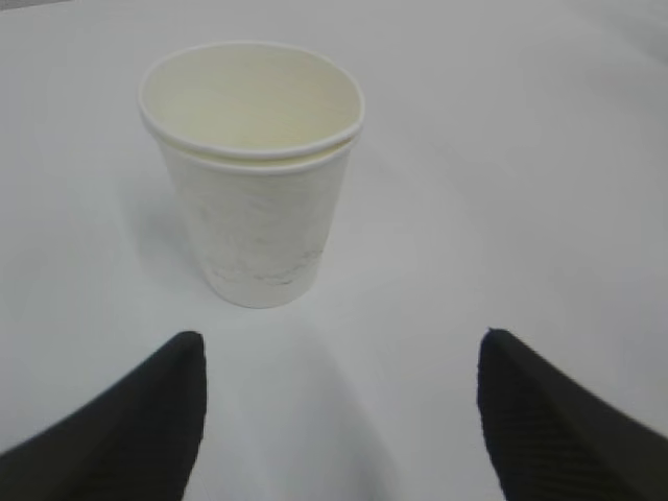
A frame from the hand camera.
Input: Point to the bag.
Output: Not in view.
Input: Estimate the distance between the camera and pixel x=121, y=145. Write numbers in words.
Output: Two hundred ninety-two millimetres.
Input: how far between pixel x=624, y=408 and pixel x=399, y=307
Write numbers in words.
Output: Ninety-three millimetres.
Input: Pixel x=32, y=335 from the cup at x=256, y=172, distance? Write numbers in words.
Output: One hundred twenty-two millimetres.
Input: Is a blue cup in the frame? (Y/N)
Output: N.
